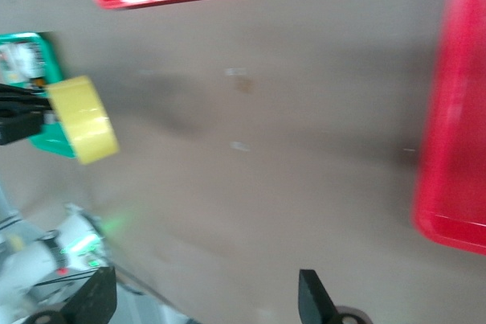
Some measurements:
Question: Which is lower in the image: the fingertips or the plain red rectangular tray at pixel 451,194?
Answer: the fingertips

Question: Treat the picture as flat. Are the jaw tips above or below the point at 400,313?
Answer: above

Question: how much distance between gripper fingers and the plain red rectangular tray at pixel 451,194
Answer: 0.374 metres

